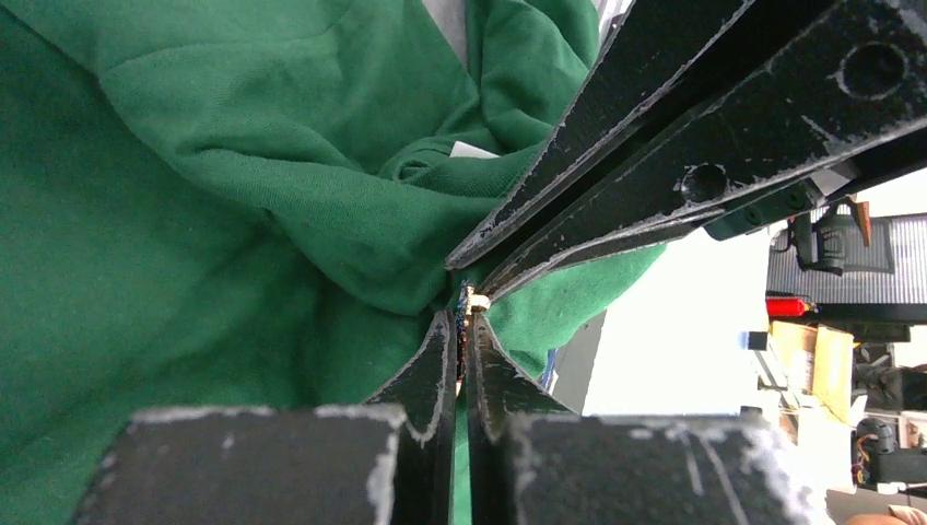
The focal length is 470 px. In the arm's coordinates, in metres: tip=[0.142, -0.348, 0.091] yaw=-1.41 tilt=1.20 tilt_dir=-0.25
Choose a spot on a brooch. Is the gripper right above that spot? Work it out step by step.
Brooch: at (476, 302)
Going straight down, the gripper lands at: (381, 325)
Gap right in the picture ≈ -0.010 m (measured in the arm's xy plane; from this camera angle, the point appears right of the landing spot)
Gap up in the picture ≈ 0.006 m
Picture right, in the arm's axes = (cos(yaw), sin(yaw)) = (cos(-1.41), sin(-1.41)) = (0.160, -0.987)
Picture up, in the arm's axes = (-sin(yaw), cos(yaw)) = (0.987, 0.160)
Move = gap right × picture right + gap up × picture up = -0.010 × (0.160, -0.987) + 0.006 × (0.987, 0.160) = (0.004, 0.011) m
New position = tip + move = (0.142, -0.348) + (0.004, 0.011) = (0.146, -0.337) m
Length of the move = √(0.004² + 0.011²) = 0.012 m
Lined up (within 0.02 m)? 0.012 < 0.02, so yes
